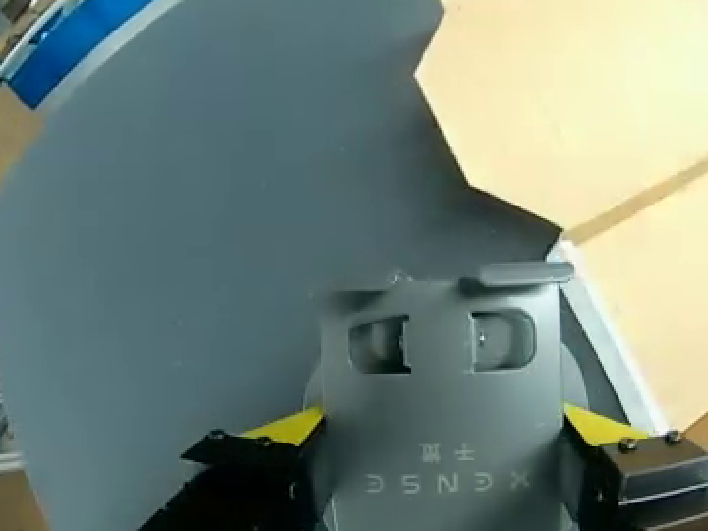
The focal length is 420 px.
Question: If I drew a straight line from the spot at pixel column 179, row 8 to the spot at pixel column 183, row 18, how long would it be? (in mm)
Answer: 25mm

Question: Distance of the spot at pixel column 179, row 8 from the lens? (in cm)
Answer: 35.5cm

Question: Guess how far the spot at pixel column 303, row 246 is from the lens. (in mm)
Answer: 260mm

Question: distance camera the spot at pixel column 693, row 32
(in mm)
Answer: 167mm

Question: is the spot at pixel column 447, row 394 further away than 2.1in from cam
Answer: yep

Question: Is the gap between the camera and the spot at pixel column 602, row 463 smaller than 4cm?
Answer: nope

